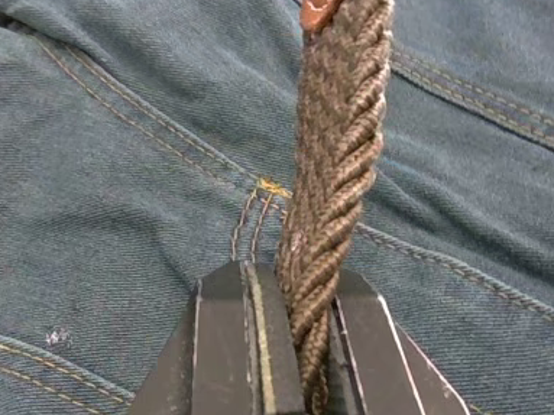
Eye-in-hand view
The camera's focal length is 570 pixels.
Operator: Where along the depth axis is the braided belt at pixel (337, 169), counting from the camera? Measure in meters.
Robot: 0.079
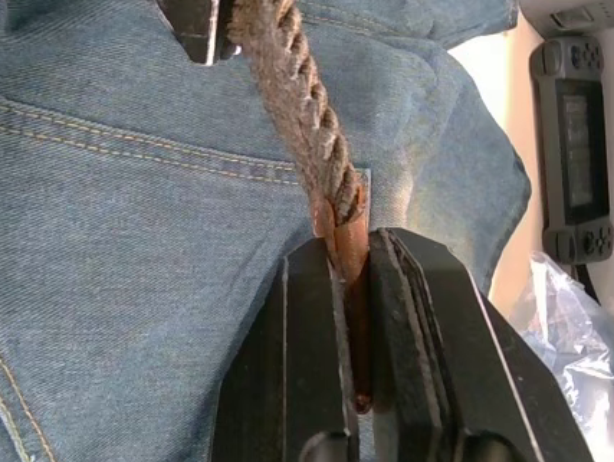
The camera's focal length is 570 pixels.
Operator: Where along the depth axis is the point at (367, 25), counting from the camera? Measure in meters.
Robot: 0.288
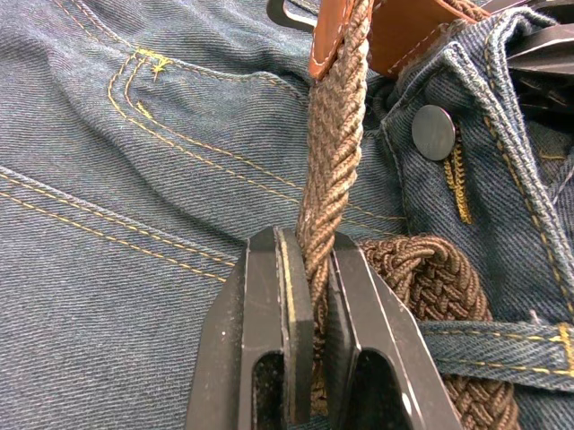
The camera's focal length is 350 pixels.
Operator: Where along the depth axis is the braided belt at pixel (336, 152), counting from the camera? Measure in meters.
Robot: 0.072
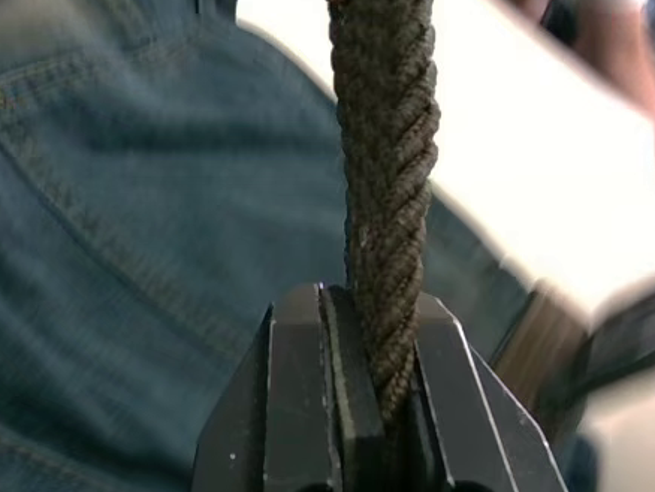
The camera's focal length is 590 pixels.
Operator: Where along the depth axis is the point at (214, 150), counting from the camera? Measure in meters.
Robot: 0.257
